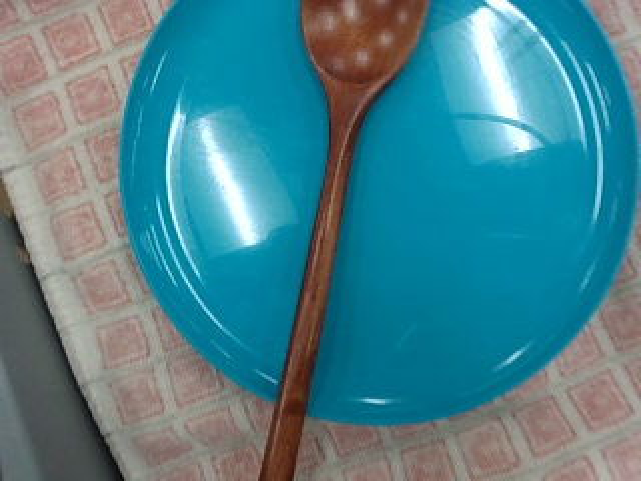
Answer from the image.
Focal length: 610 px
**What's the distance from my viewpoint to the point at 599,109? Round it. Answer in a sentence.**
It's 21 centimetres away.

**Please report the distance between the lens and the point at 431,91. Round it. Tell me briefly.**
22 centimetres.

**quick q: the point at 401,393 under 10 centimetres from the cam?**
Nope.

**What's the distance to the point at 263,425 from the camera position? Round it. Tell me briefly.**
About 22 centimetres.

